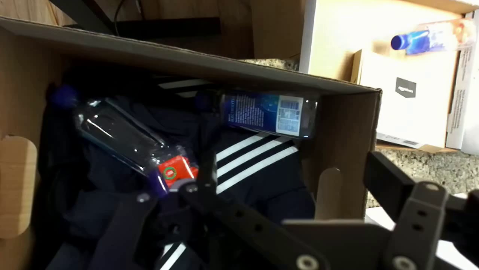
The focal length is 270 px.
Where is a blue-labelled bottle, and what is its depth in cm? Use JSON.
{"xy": [264, 112], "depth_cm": 36.6}
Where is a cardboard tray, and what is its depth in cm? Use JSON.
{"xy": [344, 29], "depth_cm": 56.3}
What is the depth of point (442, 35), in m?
0.599
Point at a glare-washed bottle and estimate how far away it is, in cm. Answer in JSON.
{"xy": [434, 39], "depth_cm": 59.1}
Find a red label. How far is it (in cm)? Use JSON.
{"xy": [178, 168], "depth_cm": 35.5}
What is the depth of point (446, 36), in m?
0.600
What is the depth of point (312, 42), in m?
0.523
